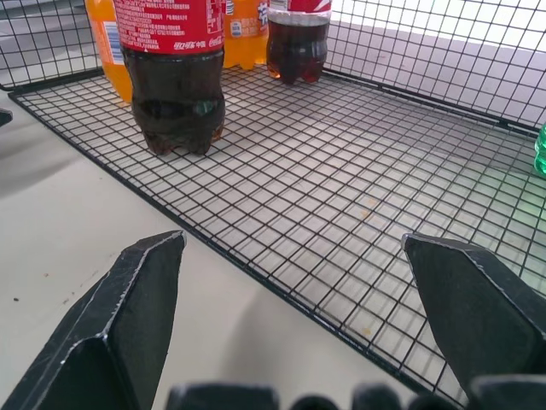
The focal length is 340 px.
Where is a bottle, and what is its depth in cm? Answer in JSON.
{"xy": [171, 40], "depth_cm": 18.8}
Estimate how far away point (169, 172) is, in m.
0.223
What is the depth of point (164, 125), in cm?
21.4
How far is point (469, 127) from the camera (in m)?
0.300
